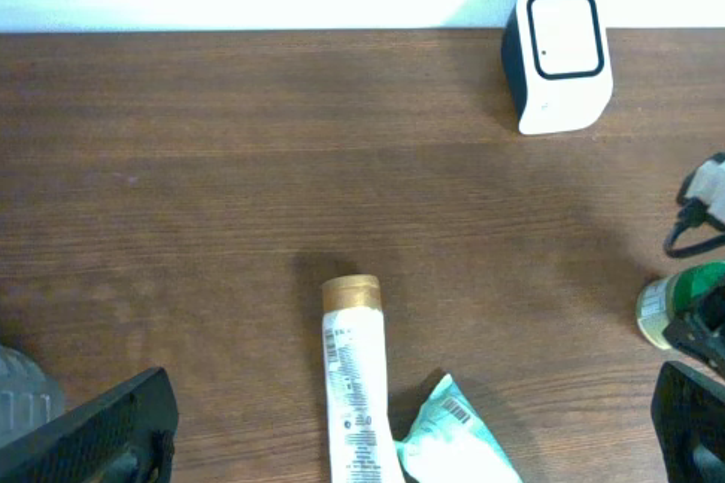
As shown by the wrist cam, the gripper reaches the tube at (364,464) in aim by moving down.
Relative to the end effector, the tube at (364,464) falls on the left.
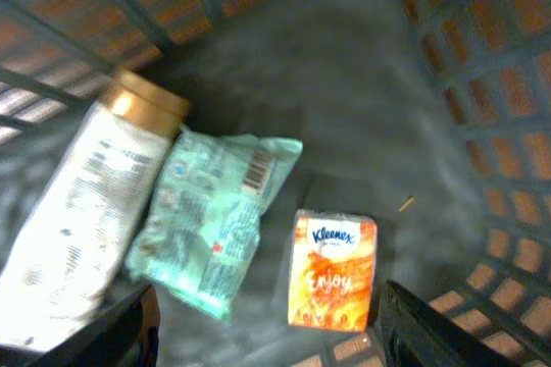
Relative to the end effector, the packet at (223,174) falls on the left.
